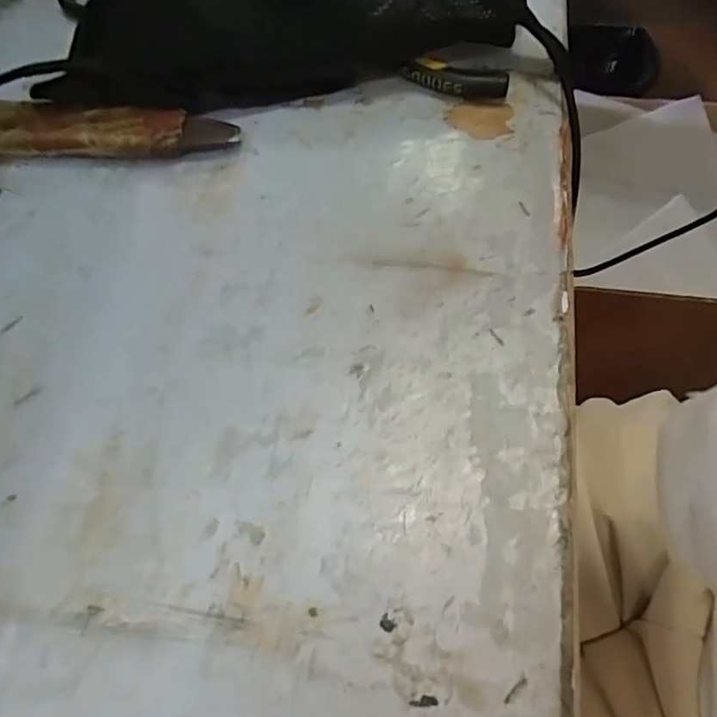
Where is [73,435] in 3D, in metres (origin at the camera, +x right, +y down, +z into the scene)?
(-0.126, 0.033, 0.277)

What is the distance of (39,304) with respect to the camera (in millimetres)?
309

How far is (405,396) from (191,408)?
0.325ft

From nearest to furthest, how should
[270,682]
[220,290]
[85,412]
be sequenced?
[270,682], [85,412], [220,290]

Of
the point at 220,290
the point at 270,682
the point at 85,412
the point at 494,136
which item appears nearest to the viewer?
the point at 270,682

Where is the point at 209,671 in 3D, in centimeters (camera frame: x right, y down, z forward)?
(-5.4, 11.5, 23.4)

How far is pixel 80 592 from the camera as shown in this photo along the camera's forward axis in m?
0.248

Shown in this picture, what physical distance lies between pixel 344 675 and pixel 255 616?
0.133ft

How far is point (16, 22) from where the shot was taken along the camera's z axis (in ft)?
1.369

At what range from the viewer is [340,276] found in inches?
12.32

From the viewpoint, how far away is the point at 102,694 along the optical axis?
0.759 feet

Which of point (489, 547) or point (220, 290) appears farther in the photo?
point (220, 290)

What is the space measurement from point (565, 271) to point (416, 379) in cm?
10.3

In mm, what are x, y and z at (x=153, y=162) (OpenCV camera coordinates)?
(-119, -116, 348)

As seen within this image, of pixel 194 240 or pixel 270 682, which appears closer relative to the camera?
pixel 270 682

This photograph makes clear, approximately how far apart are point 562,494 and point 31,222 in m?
0.307

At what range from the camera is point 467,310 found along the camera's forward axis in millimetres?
299

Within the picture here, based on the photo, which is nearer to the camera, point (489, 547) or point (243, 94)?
point (489, 547)

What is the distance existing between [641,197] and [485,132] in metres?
0.581

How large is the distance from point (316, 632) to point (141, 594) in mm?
70

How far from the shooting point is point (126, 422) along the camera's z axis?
28.0 centimetres

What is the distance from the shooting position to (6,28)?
1.360 ft

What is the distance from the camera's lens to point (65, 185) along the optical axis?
1.132 feet
